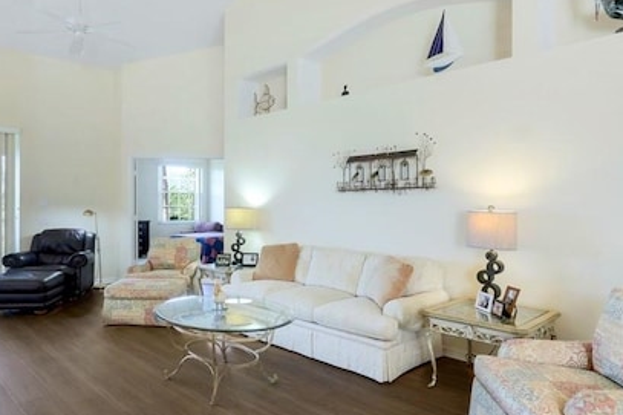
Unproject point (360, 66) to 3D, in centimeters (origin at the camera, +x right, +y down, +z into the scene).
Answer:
(52, -151, 483)

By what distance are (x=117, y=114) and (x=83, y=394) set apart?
206 inches

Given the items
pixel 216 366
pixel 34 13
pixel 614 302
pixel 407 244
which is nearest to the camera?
pixel 614 302

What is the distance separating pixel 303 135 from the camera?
200 inches

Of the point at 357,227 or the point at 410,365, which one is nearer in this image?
the point at 410,365

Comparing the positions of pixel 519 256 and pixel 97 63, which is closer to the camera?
pixel 519 256

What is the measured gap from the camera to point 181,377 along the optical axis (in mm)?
3346

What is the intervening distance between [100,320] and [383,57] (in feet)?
13.8

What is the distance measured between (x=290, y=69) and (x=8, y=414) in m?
4.15

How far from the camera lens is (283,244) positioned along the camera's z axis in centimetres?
512

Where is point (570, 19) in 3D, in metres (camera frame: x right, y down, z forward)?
(2.01, -1.47, 3.59)

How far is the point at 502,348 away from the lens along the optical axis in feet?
8.37

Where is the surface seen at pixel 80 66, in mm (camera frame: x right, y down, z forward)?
(-3580, -2175, 6762)

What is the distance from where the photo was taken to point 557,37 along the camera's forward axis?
3632 millimetres

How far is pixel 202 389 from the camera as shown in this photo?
10.3 feet

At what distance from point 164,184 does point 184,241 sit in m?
3.35

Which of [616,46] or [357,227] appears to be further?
[357,227]

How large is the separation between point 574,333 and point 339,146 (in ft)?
8.76

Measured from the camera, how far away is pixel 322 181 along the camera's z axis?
4.92 m

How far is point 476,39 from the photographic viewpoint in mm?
4055

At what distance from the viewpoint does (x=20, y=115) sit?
20.4 feet

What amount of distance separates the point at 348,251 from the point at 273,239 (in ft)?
4.17

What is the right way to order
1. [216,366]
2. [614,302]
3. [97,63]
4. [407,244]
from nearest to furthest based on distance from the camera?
[614,302] → [216,366] → [407,244] → [97,63]
